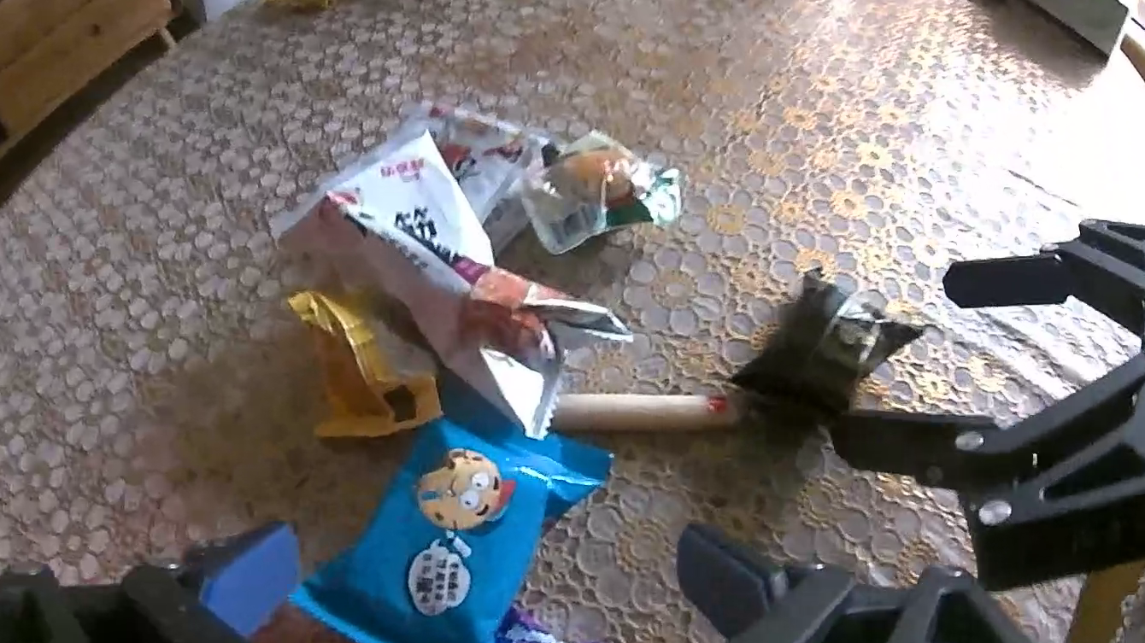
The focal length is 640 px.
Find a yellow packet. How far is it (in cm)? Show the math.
Pixel: (361, 371)
Opposite edges: (353, 294), (383, 437)
Span in pixels = √((383 − 353)² + (437 − 294)²) = 146 px
Actual span ≈ 5.0 cm
Depth = focal length × actual span ÷ span in pixels = 640 × 5.0 ÷ 146 = 21.9 cm
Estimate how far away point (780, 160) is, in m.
0.281
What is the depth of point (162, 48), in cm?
133.1
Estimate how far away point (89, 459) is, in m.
0.246
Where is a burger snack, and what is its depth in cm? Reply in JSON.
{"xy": [601, 188], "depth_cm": 23.9}
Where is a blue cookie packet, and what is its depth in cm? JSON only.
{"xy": [455, 551], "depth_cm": 17.8}
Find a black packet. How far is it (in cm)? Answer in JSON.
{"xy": [823, 346], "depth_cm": 19.6}
